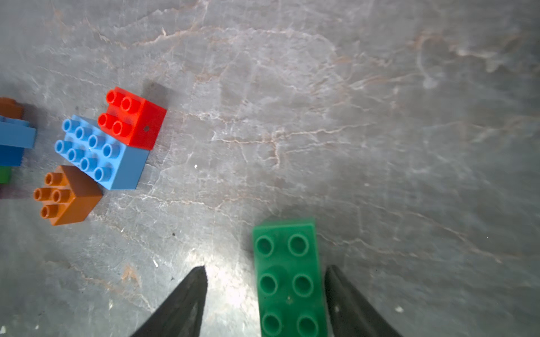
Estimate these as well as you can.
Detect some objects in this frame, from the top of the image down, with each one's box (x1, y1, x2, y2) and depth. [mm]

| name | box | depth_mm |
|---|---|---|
| orange toy brick | [98, 87, 167, 150] | 129 |
| light blue toy brick | [55, 115, 150, 190] | 130 |
| orange toy brick | [33, 165, 102, 226] | 142 |
| green toy brick | [253, 219, 327, 337] | 82 |

